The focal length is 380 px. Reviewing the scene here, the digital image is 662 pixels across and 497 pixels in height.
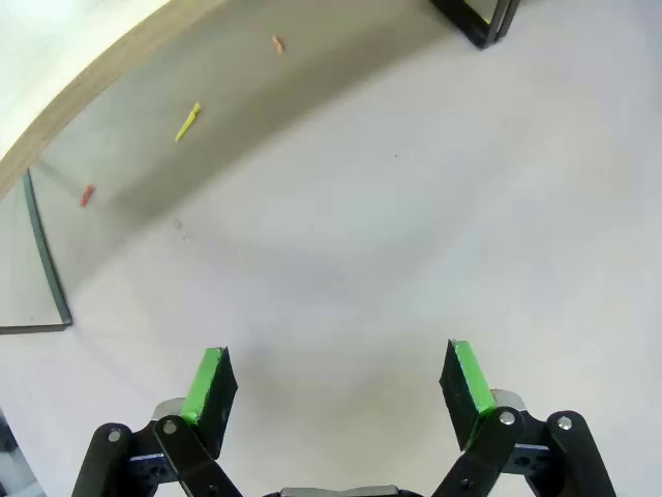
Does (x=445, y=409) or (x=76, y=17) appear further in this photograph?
(x=445, y=409)

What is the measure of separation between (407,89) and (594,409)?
265 mm

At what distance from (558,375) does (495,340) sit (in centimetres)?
5.5

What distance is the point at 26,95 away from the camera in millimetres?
94

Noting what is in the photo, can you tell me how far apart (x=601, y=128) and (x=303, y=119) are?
0.23m

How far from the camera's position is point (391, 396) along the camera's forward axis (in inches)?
8.83

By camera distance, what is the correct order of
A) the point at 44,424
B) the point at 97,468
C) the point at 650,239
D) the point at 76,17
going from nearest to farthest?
the point at 97,468 < the point at 76,17 < the point at 650,239 < the point at 44,424

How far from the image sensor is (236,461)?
23.1 cm

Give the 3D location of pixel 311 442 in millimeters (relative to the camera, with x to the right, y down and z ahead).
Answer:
(-13, 125, 227)

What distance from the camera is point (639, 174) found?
214 millimetres

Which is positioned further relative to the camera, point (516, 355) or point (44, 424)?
point (44, 424)

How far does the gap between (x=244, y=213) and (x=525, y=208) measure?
0.19 m

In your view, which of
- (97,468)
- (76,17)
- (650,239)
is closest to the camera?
(97,468)

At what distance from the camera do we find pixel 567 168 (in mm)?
222

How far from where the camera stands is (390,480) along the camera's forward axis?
218mm

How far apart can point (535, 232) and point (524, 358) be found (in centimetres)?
8.3

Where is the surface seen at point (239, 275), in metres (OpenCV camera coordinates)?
(-0.061, 0.014, 0.243)

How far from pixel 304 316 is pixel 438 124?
0.507 feet

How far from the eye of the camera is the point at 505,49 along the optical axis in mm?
235

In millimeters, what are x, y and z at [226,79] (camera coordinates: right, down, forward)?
(-81, -134, 259)

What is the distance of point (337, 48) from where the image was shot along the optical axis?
9.86 inches

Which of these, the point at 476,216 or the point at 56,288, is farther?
the point at 56,288

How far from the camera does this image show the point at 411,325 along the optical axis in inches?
8.94
